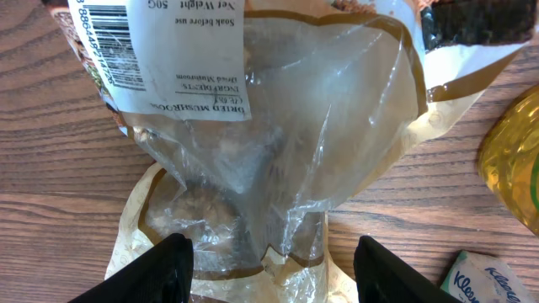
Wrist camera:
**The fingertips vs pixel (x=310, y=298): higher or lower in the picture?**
The fingertips are higher in the picture.

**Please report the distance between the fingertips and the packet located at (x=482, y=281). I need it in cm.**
The fingertips are 11.9 centimeters from the packet located at (x=482, y=281).

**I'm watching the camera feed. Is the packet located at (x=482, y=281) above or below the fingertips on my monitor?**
The packet located at (x=482, y=281) appears below the fingertips in the image.

